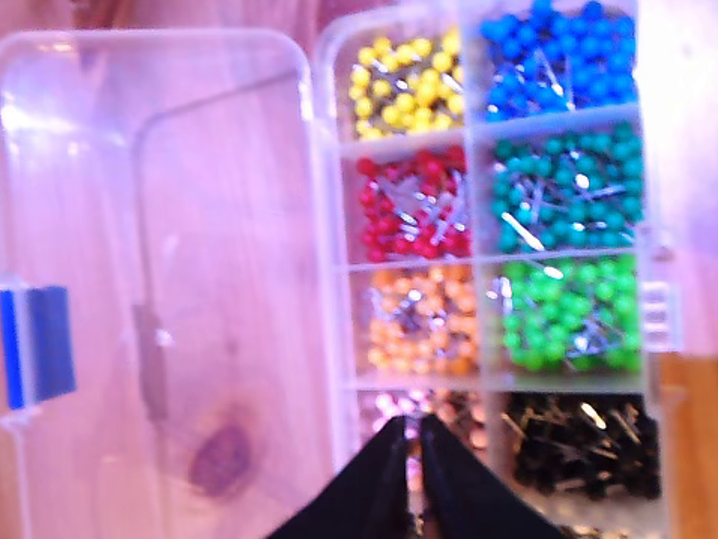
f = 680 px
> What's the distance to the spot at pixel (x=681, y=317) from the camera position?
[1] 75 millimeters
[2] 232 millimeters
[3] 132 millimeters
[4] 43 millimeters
3
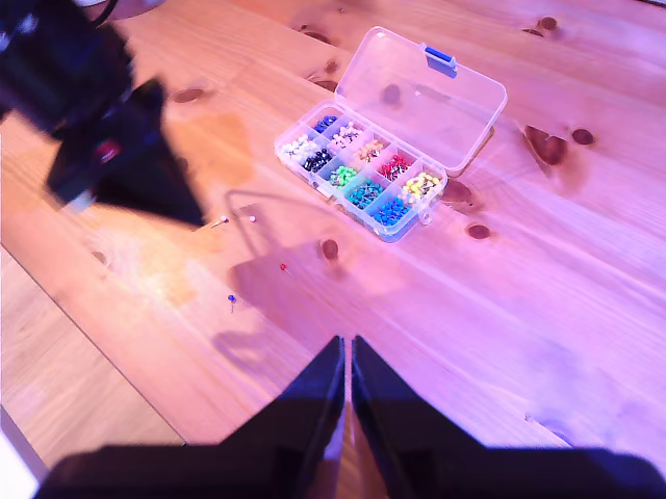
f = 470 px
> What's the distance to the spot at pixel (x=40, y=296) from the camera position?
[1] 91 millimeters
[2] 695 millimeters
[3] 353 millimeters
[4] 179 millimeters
3
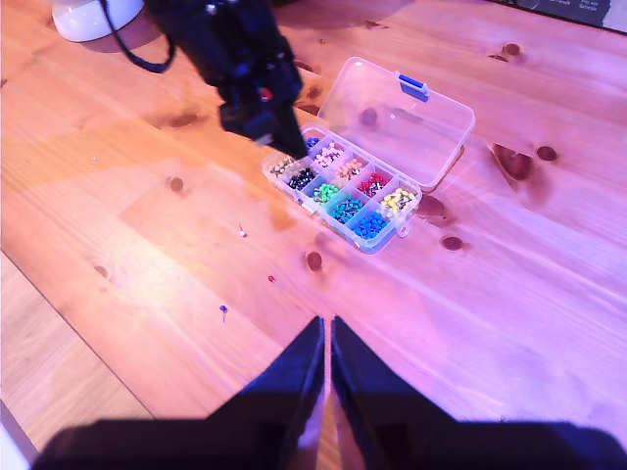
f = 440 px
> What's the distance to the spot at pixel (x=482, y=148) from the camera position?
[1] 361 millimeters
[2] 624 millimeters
1
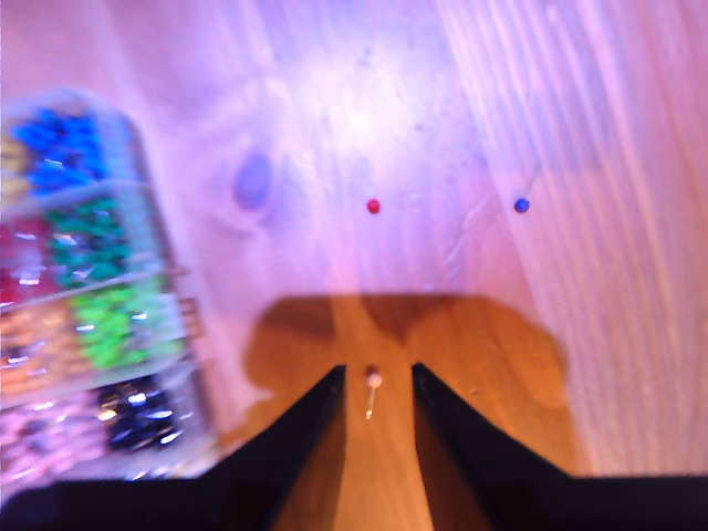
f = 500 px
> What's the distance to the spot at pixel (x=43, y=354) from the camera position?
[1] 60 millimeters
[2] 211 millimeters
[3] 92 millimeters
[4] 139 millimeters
4
